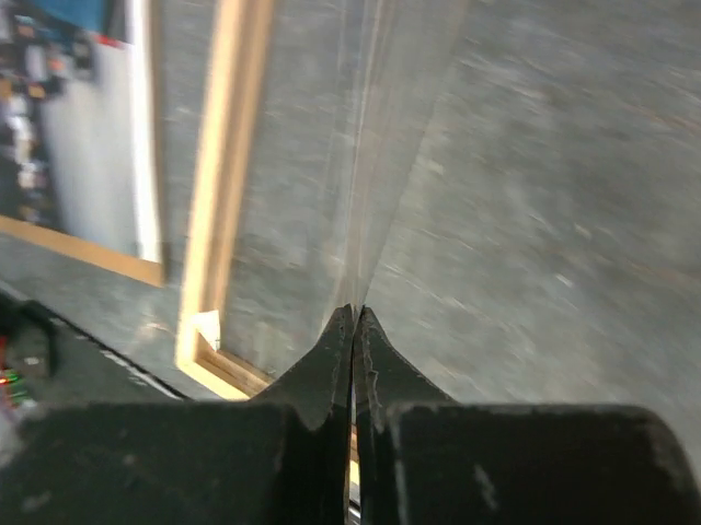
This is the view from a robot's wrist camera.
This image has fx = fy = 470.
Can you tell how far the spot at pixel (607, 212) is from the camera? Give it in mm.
200 mm
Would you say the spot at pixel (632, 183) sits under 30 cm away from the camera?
yes
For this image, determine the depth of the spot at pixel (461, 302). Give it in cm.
24.1 cm
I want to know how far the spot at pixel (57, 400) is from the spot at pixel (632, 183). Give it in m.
0.514 m
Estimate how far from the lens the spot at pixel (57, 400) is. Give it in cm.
46.4 cm
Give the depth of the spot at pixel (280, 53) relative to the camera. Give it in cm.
25.6 cm
